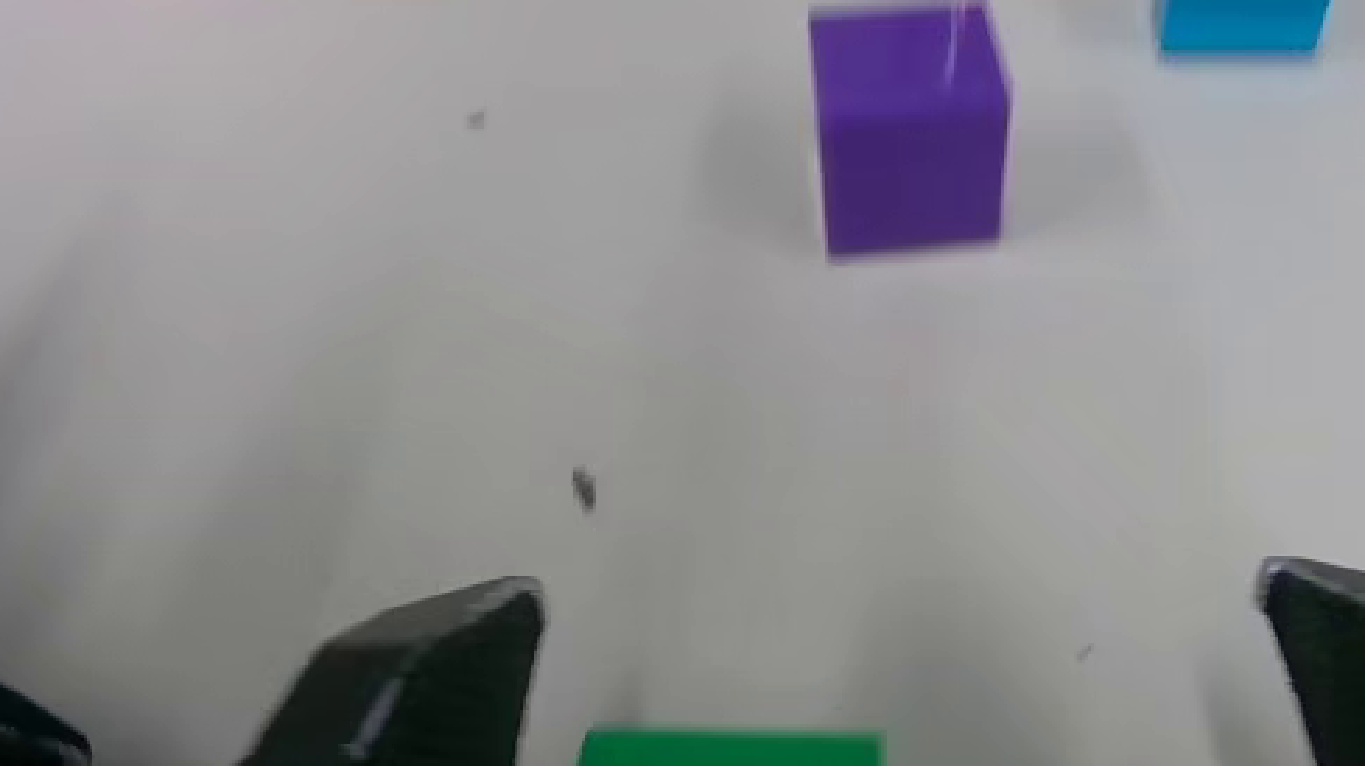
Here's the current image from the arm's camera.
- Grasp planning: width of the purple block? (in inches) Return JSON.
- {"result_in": 1.1}
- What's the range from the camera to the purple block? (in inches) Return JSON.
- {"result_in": 6.4}
